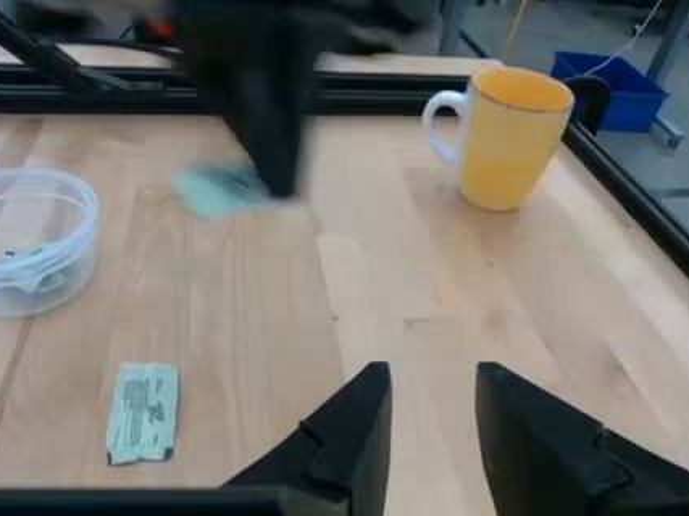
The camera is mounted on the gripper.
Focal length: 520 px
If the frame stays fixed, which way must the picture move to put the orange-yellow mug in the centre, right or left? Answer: Left
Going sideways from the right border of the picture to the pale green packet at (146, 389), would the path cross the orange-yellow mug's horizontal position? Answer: Yes
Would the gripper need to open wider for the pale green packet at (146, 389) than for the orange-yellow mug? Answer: No
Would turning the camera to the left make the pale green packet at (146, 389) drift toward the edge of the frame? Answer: No
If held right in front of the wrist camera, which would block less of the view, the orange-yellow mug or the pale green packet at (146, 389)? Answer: The pale green packet
